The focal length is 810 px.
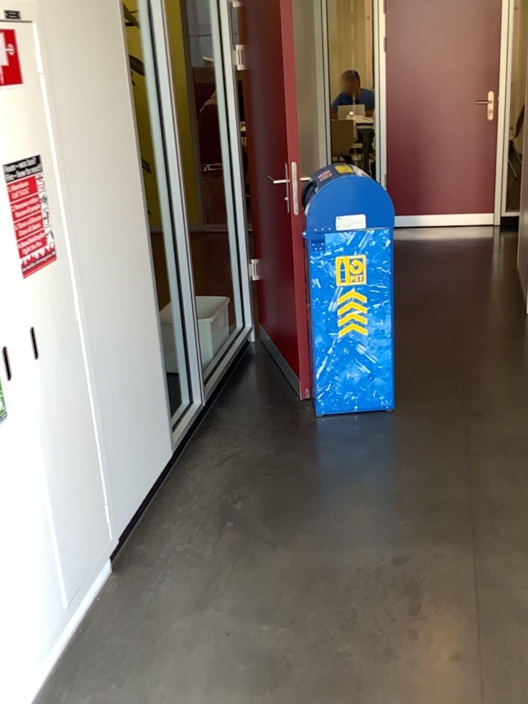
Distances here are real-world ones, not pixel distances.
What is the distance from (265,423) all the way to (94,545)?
124 centimetres

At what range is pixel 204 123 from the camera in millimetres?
4214

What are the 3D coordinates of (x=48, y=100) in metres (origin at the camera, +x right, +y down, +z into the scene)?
(-0.58, -0.68, 2.16)

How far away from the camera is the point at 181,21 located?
4006 mm

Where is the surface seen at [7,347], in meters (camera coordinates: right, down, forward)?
(-0.62, -0.01, 1.96)

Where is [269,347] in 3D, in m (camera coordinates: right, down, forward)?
(0.03, -0.02, 4.36)

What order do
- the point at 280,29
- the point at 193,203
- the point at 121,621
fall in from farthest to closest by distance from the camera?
the point at 193,203 > the point at 280,29 > the point at 121,621

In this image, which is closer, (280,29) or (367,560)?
(367,560)

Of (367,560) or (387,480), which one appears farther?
(387,480)

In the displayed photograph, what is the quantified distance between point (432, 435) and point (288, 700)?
5.19 feet

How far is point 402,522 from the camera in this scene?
2813 millimetres

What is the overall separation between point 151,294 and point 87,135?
0.77 meters

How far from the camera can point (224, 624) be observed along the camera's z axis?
2.38 m

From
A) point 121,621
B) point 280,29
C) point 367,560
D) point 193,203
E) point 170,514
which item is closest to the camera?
point 121,621

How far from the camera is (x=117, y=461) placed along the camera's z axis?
2728 millimetres

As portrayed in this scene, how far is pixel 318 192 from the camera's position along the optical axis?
3381mm

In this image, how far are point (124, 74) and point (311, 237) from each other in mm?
1078

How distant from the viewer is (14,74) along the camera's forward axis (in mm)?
1952

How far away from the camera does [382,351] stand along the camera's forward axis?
3.59 m

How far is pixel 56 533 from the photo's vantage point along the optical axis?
226cm

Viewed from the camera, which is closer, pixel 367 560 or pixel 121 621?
pixel 121 621

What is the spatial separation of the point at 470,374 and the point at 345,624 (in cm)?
194

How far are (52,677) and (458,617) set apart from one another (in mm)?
1147
